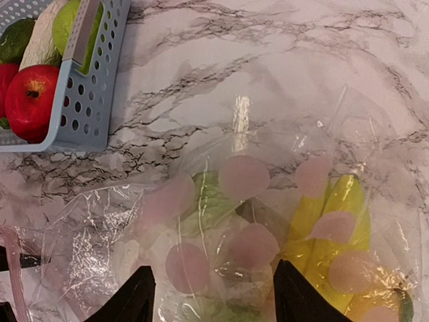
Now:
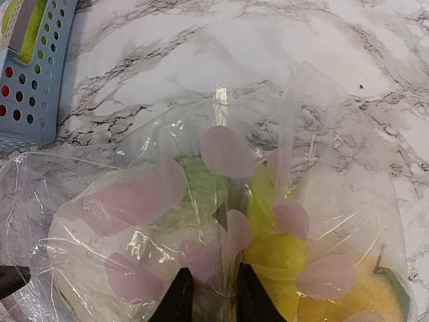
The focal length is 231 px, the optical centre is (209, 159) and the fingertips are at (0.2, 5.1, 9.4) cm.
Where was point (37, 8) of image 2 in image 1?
[95, 19]
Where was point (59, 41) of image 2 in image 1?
[113, 52]
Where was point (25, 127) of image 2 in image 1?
[81, 137]
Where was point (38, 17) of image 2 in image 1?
[96, 28]
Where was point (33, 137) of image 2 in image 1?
[88, 146]
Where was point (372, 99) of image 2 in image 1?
[398, 137]
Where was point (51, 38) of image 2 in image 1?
[106, 49]
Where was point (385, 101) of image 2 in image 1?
[409, 140]
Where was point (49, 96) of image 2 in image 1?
[103, 107]
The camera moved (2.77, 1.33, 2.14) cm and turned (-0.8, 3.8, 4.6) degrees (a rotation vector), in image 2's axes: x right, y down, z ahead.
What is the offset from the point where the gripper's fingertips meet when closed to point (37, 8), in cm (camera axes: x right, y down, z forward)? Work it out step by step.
Same point in image 1: (95, 19)
Lens distortion: too large to triangulate
Depth by eye ≈ 13.3 cm
Right of the camera ≈ -15.2 cm
Down from the camera ≈ -13.3 cm
Offset = (right, down, depth) - fingertips = (-15.2, -13.3, 13.3) - (0.2, 5.1, 9.4) = (-15.4, -18.4, 3.9) cm
If I closed now, would that point be between the fingertips? no
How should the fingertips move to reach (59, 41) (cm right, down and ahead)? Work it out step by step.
Same point in image 1: (113, 52)
Lens distortion: too large to triangulate
Depth by eye ≈ 17.4 cm
Right of the camera ≈ -14.7 cm
Down from the camera ≈ -11.5 cm
Offset = (right, down, depth) - fingertips = (-14.7, -11.5, 17.4) - (0.2, 5.1, 9.4) = (-14.9, -16.6, 8.0) cm
If I closed now, would that point be between the fingertips? no
